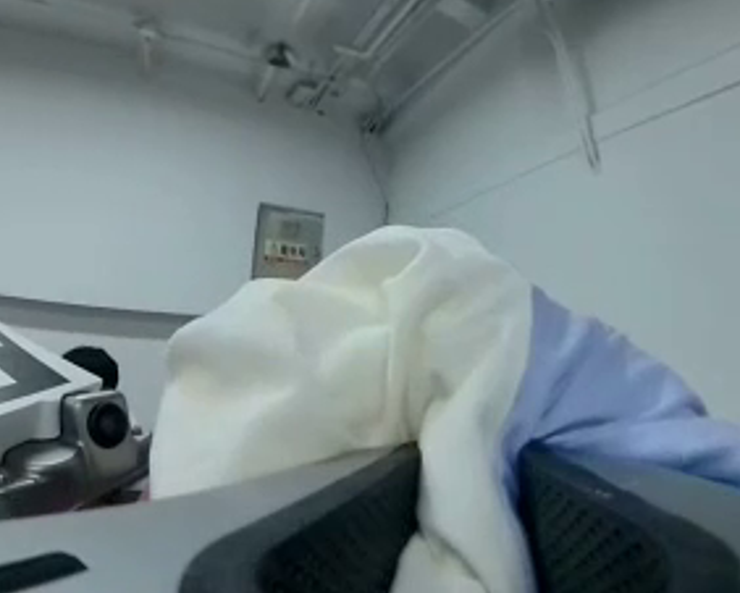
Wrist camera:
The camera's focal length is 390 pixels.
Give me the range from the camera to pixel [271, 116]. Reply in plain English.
Pixel [271, 116] lies at roughly 2.63 meters from the camera.
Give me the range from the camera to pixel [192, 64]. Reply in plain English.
Pixel [192, 64] lies at roughly 2.40 meters from the camera.
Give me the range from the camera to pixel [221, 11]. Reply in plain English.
Pixel [221, 11] lies at roughly 2.07 meters from the camera.
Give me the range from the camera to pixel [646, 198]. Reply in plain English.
Pixel [646, 198] lies at roughly 1.16 meters from the camera.
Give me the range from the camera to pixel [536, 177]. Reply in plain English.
Pixel [536, 177] lies at roughly 1.64 meters from the camera.
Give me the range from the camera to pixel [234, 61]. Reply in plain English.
Pixel [234, 61] lies at roughly 2.38 meters from the camera.
